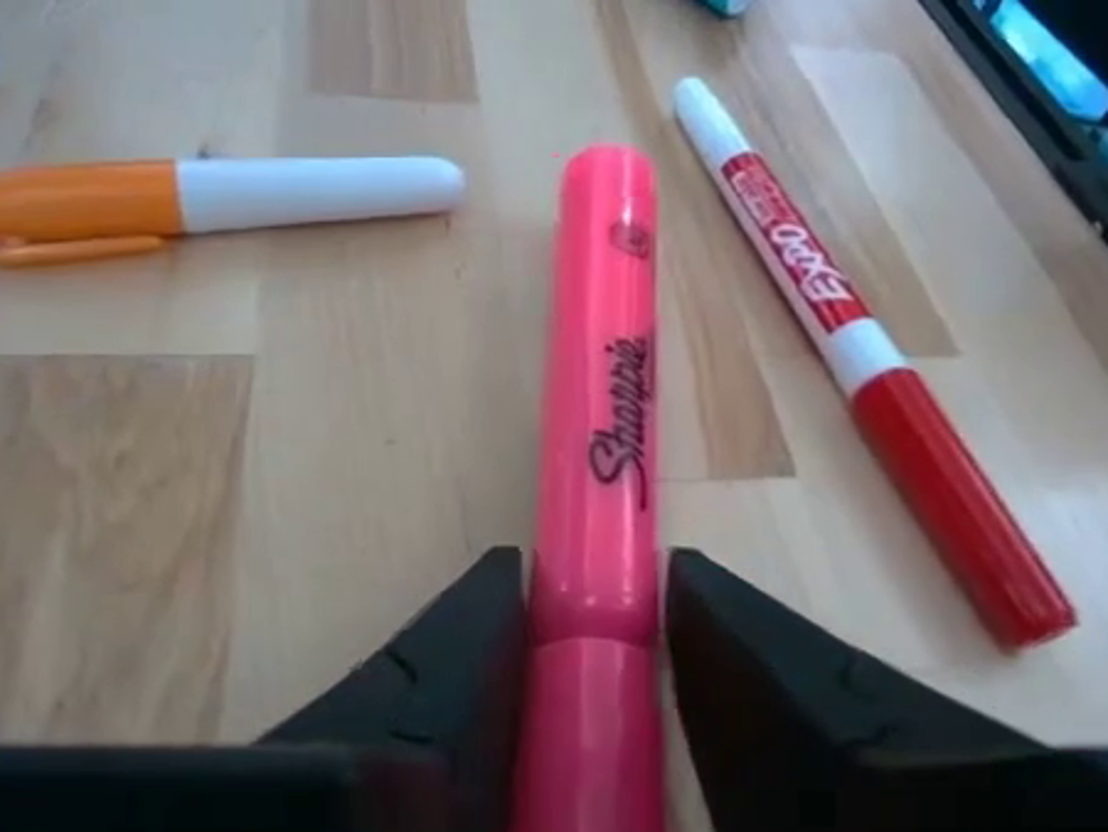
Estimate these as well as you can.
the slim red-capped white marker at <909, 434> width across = 11mm
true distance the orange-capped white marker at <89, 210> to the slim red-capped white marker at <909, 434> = 140mm
